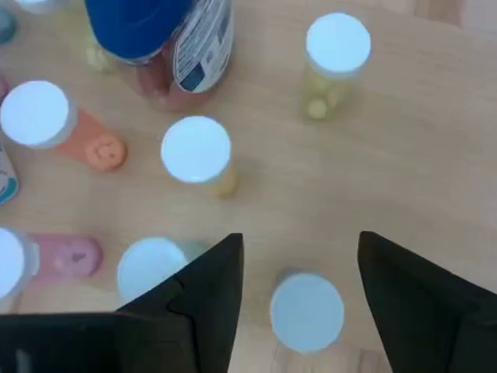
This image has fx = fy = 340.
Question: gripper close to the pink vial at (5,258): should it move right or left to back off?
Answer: right

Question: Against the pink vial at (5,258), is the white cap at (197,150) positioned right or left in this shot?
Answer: right

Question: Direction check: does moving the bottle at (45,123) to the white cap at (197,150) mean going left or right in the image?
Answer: right

